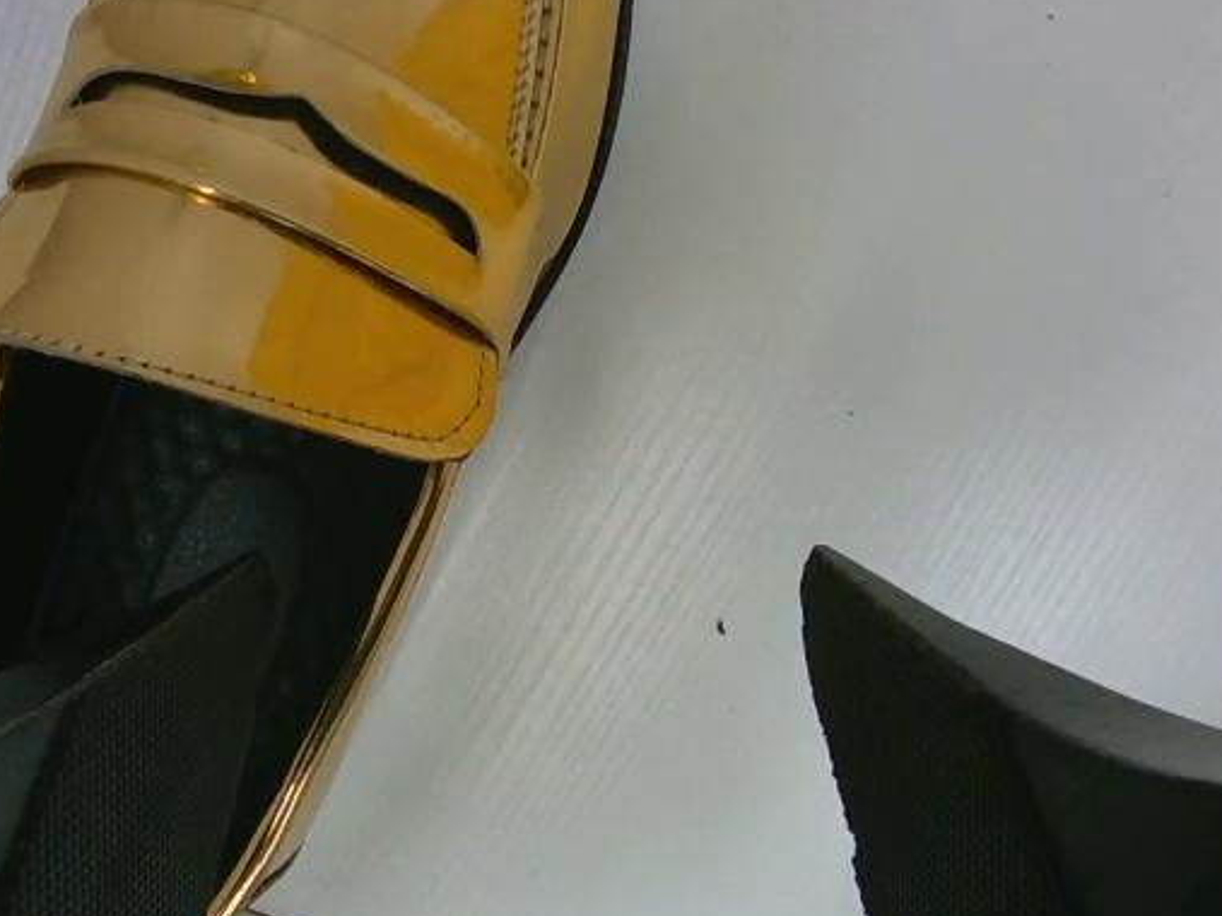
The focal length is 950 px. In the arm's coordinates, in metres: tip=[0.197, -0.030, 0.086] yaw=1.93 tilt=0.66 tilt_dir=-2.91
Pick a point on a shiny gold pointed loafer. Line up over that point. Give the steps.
Shiny gold pointed loafer: at (275, 242)
Where the gripper would land: (500, 455)
Offset right in the image ~ -0.035 m
Offset up in the image ~ 0.051 m
Image right, in the arm's axes = (cos(yaw), sin(yaw)) = (cos(1.93), sin(1.93)) = (-0.352, 0.936)
Image up, in the arm's axes = (-sin(yaw), cos(yaw)) = (-0.936, -0.352)
Move = offset right * image right + offset up * image up = -0.035 * (-0.352, 0.936) + 0.051 * (-0.936, -0.352) = (-0.035, -0.051) m
New position = tip + move = (0.197, -0.030) + (-0.035, -0.051) = (0.162, -0.081) m
Length of the move = sqrt((-0.035)**2 + (-0.051)**2) = 0.062 m
Lined up before moving (within 0.02 m)? 0.062 >= 0.02, so no
